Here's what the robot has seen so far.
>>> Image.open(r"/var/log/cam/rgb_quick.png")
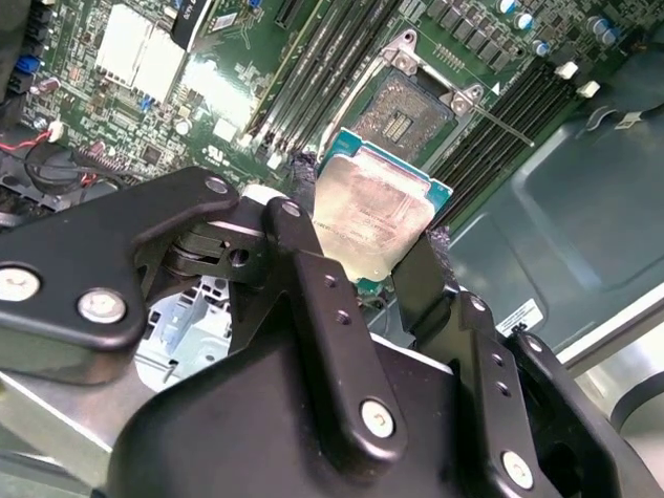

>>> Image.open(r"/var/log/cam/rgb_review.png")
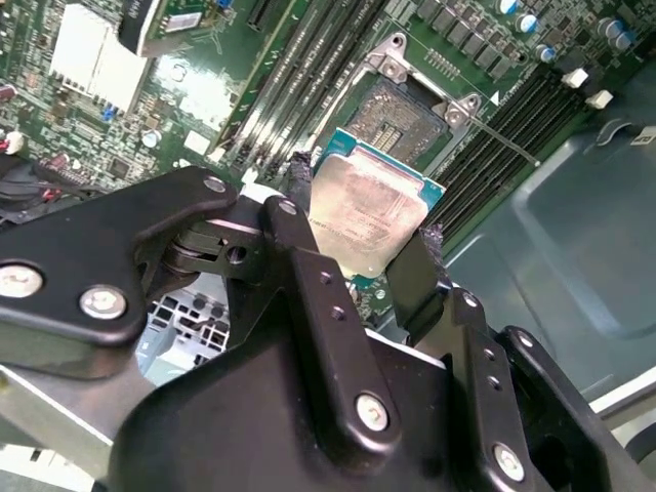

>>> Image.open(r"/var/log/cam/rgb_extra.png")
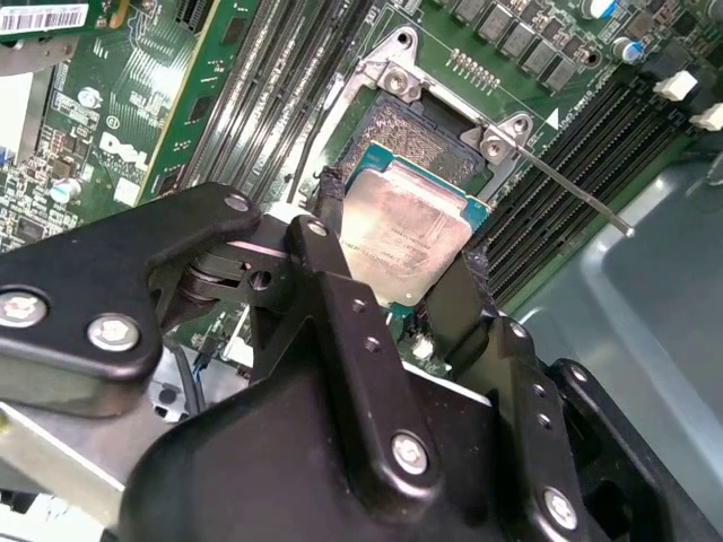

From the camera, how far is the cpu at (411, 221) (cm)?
14.2 cm.

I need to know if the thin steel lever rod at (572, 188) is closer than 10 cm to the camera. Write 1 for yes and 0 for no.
0

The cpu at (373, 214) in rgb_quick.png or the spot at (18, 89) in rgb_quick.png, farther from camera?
The spot at (18, 89) in rgb_quick.png.

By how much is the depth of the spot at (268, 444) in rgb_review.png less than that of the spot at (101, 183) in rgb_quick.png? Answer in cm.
25.1 cm.

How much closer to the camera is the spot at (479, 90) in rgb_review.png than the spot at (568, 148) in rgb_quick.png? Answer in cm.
4.0 cm.

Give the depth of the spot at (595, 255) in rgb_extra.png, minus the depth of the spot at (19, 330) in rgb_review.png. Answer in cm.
14.8 cm.

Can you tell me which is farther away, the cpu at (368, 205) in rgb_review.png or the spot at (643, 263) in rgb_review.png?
The spot at (643, 263) in rgb_review.png.

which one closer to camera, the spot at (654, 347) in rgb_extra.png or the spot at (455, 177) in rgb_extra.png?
The spot at (654, 347) in rgb_extra.png.

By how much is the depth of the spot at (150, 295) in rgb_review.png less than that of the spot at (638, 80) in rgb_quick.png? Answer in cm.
14.7 cm.

